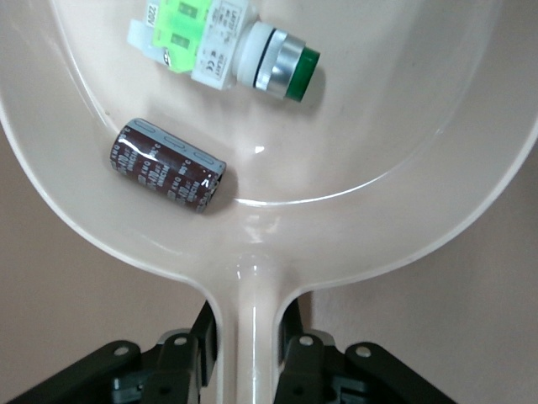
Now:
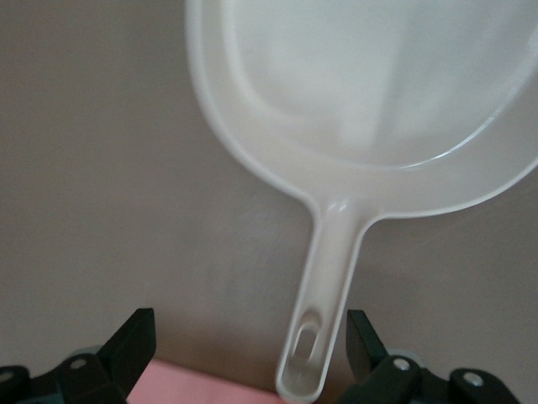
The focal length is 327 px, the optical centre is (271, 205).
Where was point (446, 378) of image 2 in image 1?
on the gripper
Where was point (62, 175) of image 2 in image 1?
[62, 321]
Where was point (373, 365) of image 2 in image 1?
on the gripper
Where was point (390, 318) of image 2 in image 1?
out of view
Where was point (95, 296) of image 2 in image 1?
out of view
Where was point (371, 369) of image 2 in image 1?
on the gripper
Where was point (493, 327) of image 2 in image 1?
out of view
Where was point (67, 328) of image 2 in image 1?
out of view
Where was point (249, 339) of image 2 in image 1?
out of view
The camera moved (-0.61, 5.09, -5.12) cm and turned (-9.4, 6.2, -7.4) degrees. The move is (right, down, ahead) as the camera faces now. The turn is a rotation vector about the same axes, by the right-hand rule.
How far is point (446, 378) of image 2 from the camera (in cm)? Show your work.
Match in image 1: it moves with the camera, so can't triangulate
Depth by eye ≈ 29.2 cm
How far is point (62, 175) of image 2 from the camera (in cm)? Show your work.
Match in image 1: (62, 321)
Lens distortion: small
With the camera's turn undone = (62, 321) rotated by (9.4, -6.2, 7.4) degrees = (7, 240)
Disparity in y = 240 - 175 = 65 px
Pixels from centre = 240 - 205 = 35 px
Depth = (focal length · move down - pixels from centre · move ahead) / disparity = (327 · 5.09 - 35 · (-5.12)) / 65 = (1664.43 - (-179.2)) / 65 = 1843.63 / 65 = 28.4 cm
